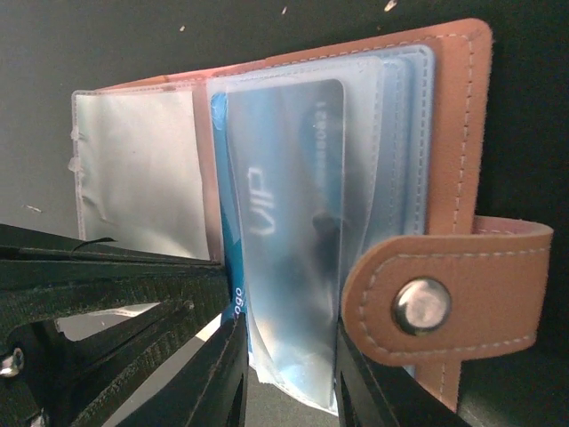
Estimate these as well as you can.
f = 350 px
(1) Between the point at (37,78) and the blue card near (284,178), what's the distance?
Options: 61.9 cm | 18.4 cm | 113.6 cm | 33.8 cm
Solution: 18.4 cm
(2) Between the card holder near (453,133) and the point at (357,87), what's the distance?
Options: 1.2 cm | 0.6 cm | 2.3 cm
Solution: 2.3 cm
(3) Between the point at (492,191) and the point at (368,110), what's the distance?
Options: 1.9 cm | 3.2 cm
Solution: 3.2 cm
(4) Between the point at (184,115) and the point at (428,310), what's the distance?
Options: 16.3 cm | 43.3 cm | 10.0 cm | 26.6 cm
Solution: 10.0 cm
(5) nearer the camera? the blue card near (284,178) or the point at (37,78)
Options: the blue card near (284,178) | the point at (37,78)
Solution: the blue card near (284,178)
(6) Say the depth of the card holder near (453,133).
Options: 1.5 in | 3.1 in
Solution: 3.1 in
